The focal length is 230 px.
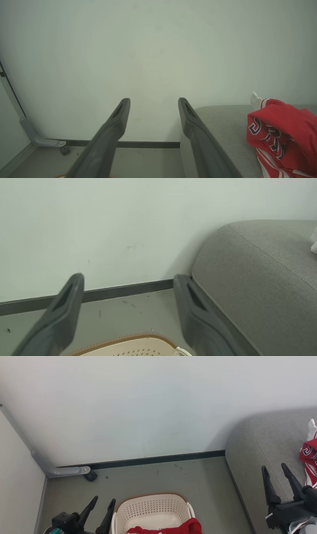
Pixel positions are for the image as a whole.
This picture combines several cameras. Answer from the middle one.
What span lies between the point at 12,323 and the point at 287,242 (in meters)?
0.831

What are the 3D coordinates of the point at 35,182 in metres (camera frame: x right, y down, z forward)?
(-0.263, -0.185, 0.450)

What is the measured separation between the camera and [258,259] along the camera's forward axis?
2.071 feet

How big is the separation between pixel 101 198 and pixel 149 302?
432mm

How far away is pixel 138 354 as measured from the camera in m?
0.539

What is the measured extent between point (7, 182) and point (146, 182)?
1.075 ft

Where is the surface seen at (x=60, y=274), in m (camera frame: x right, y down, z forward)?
(-0.286, 0.023, 0.627)

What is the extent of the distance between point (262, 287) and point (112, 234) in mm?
431

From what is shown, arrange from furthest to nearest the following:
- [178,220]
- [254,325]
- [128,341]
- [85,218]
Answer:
[178,220] → [254,325] → [85,218] → [128,341]

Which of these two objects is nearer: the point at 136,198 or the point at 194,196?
the point at 136,198

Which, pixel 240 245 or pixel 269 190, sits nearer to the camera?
pixel 240 245

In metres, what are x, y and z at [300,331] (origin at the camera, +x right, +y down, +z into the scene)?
(0.332, 0.150, 0.541)

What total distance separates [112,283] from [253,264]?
439 mm

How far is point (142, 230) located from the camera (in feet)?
2.212

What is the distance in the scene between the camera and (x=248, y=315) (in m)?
0.644

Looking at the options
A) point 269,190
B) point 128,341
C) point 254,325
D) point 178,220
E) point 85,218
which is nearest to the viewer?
point 128,341

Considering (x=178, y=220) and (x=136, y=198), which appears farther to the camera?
(x=178, y=220)

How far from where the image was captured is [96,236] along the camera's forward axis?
1.994 ft

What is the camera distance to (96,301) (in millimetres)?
757

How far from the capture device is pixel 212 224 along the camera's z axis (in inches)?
31.58

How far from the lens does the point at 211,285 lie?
746mm

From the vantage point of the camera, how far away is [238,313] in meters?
0.669

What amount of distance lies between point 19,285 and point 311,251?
81.3 centimetres
